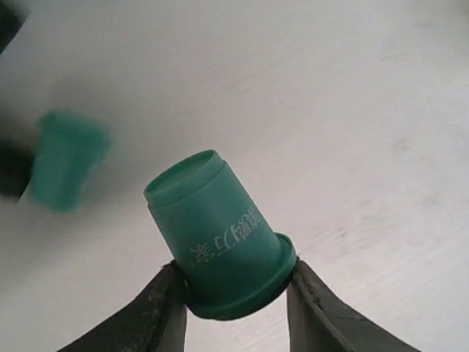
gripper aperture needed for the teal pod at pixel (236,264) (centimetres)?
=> 3 centimetres
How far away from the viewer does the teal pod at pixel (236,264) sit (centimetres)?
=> 13 centimetres
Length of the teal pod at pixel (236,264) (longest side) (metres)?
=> 0.05 metres
